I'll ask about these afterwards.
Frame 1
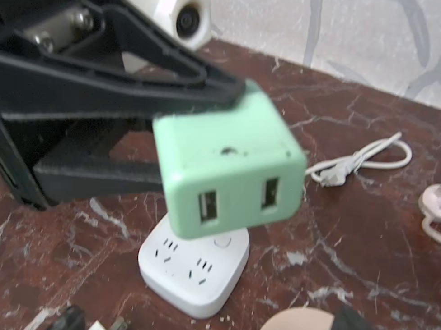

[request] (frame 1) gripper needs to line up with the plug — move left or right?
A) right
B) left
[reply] A) right
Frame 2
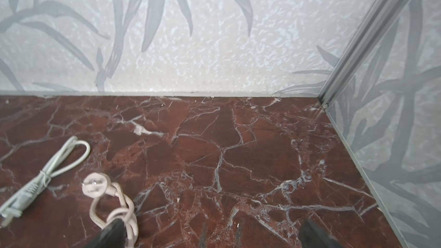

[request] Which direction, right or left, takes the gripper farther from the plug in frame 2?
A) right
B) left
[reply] A) right
